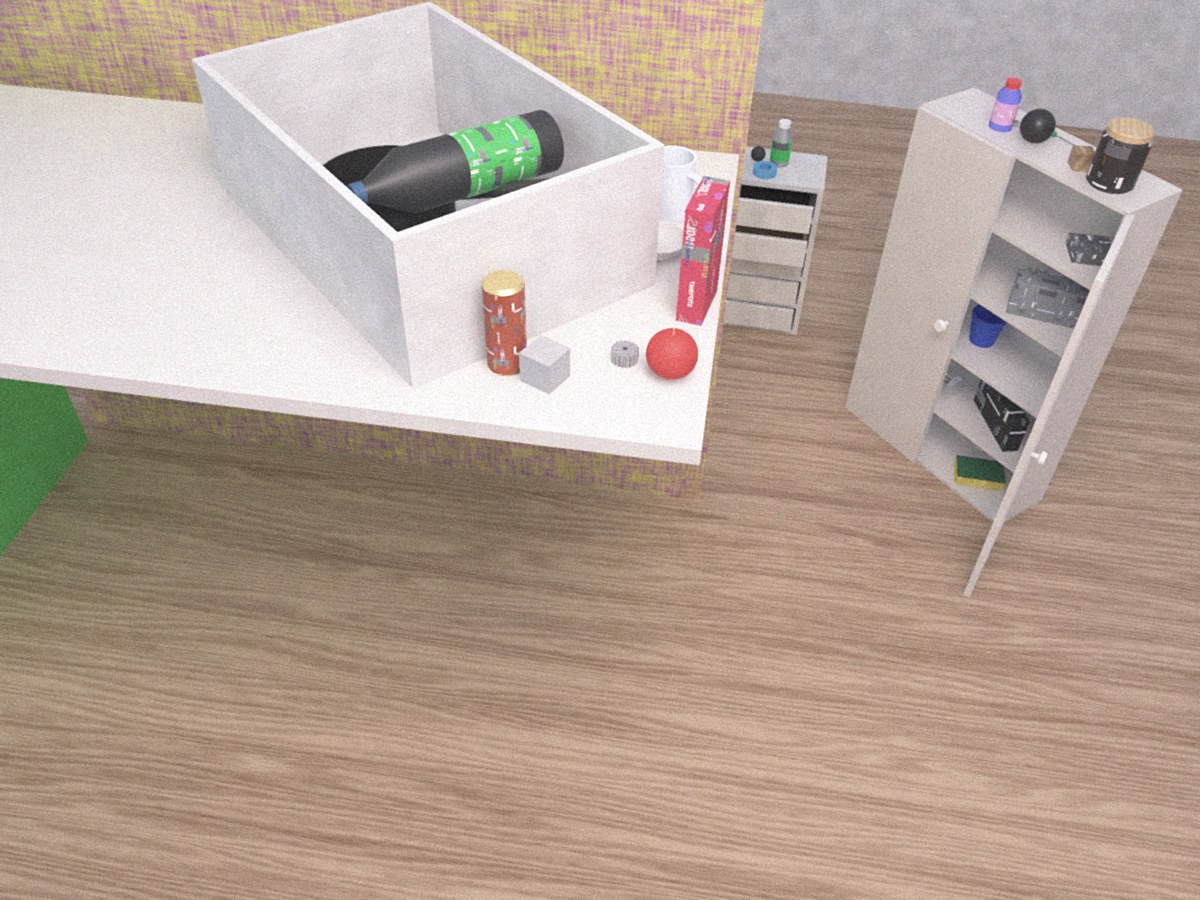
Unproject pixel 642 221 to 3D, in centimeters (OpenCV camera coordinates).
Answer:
(5.8, -31.1, 140.9)

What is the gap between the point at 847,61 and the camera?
399.6cm

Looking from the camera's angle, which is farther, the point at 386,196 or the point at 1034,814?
the point at 1034,814

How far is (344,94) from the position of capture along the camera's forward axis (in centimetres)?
168.0

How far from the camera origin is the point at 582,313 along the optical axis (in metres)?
1.441

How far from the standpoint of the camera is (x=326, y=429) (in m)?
2.544

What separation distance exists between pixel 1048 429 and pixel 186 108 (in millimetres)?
1875

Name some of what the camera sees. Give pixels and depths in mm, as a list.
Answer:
- bottle [464,163]: 1379 mm
- gear [624,354]: 1354 mm

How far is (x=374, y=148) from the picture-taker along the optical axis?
5.068 feet

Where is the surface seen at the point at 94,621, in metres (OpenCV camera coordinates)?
(-1.078, 0.366, 2.207)

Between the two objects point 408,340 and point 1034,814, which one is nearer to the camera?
point 408,340

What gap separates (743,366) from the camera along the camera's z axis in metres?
2.880

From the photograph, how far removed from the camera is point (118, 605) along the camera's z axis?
2.239m

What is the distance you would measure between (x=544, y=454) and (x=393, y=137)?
0.919 meters

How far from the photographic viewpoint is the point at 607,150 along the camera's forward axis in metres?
1.438

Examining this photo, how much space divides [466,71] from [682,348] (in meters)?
0.679

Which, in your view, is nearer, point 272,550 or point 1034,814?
point 1034,814

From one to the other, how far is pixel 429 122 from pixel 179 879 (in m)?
1.394
